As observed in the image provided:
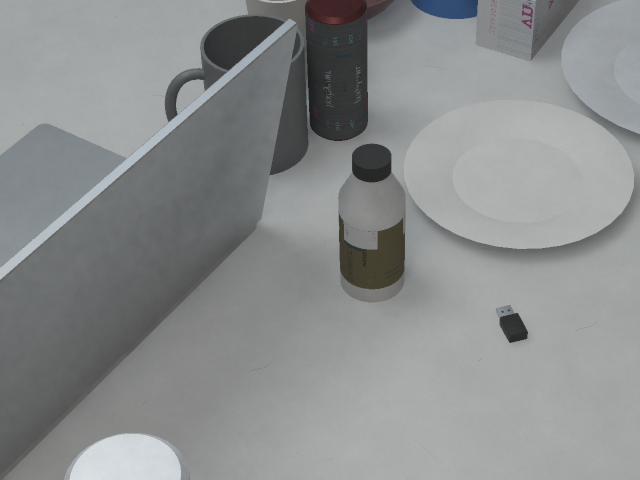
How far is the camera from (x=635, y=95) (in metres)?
1.350

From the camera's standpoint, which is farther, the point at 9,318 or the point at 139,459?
the point at 9,318

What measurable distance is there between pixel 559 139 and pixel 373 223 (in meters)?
0.268

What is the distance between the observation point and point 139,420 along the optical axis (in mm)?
1088

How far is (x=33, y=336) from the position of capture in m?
0.963

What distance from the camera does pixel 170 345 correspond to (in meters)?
1.143

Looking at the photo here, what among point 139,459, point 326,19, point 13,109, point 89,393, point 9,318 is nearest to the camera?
point 139,459

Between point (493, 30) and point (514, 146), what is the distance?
15.2cm

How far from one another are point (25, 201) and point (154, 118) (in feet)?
0.527

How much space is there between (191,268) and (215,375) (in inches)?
3.57

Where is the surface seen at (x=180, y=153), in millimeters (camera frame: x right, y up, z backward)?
(-96, 60, -1009)

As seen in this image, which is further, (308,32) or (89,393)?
(308,32)

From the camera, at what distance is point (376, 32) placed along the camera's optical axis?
4.728ft

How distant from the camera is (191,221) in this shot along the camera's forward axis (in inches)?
43.21

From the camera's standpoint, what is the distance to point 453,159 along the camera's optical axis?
1.288 m

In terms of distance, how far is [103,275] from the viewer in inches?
39.71

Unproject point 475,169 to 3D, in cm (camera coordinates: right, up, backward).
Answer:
(13.6, 6.2, -128.0)
